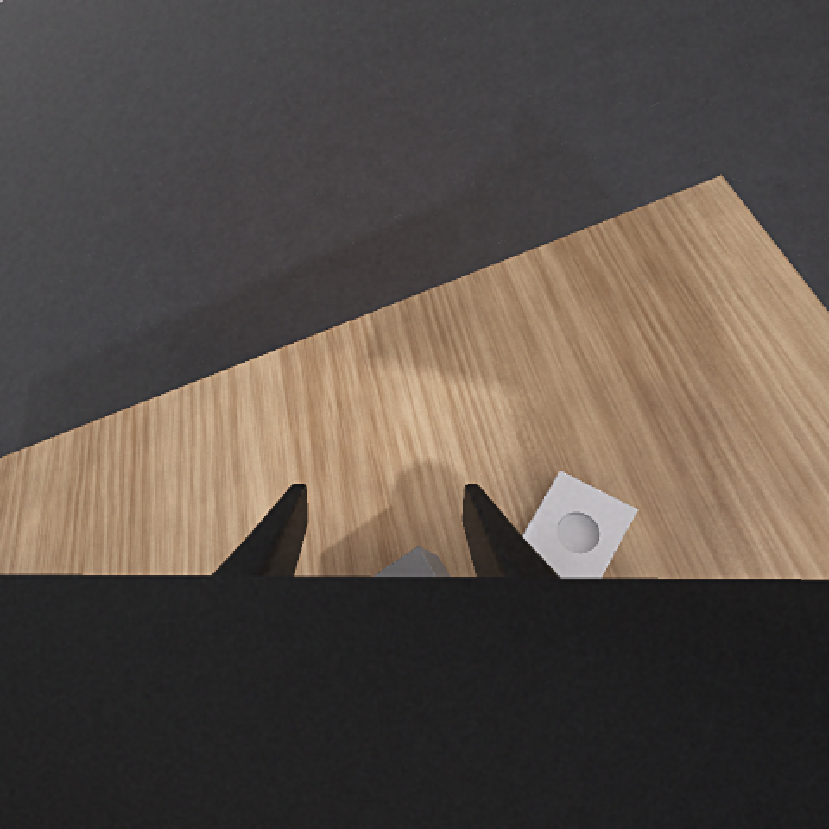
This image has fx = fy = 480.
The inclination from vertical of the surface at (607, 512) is 90°.
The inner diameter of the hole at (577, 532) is 16 millimeters.
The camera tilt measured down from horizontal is 63°.
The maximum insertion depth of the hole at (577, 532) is 5 millimeters.
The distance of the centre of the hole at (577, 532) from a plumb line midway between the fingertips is 50 millimeters.
